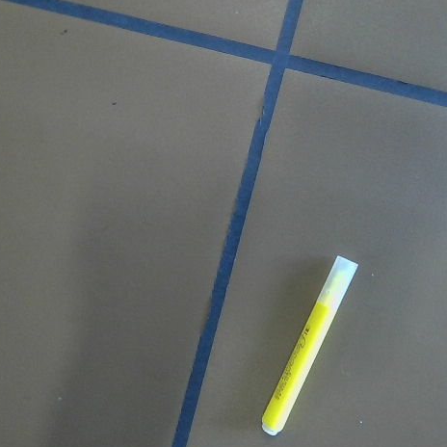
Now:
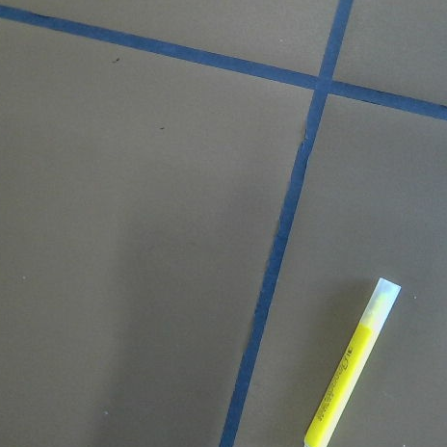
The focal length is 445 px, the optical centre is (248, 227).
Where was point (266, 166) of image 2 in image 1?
[222, 143]
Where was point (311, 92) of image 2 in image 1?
[268, 66]
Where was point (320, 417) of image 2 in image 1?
[278, 396]
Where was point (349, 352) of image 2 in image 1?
[306, 330]
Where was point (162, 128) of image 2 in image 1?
[114, 103]
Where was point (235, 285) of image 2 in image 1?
[192, 266]
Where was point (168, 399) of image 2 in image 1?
[124, 382]
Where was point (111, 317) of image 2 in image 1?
[63, 300]
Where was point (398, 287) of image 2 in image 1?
[355, 265]
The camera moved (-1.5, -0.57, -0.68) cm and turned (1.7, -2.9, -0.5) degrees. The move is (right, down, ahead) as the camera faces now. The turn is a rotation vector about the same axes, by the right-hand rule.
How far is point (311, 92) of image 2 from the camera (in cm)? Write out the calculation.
In image 1: (268, 66)
Lens distortion: small
Corrected for the turn = (268, 66) rotated by (-1.7, 2.9, 0.5) degrees = (292, 81)
Shift in x = 292 - 311 = -19 px
Pixels from centre = 292 - 248 = 44 px
Depth = (focal length × move right - pixels from centre × move ahead) / shift = (445 × (-1.5) - 44 × (-0.68)) / (-19) = (-667.5 - (-29.92)) / (-19) = -637.58 / (-19) = 33.6 cm
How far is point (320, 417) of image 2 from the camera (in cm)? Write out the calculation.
In image 1: (278, 396)
Lens distortion: small
Corrected for the turn = (278, 396) rotated by (-1.7, 2.9, 0.5) degrees = (300, 412)
Shift in x = 300 - 320 = -20 px
Pixels from centre = 300 - 248 = 52 px
Depth = (focal length × move right - pixels from centre × move ahead) / shift = (445 × (-1.5) - 52 × (-0.68)) / (-20) = (-667.5 - (-35.36)) / (-20) = -632.14 / (-20) = 31.6 cm
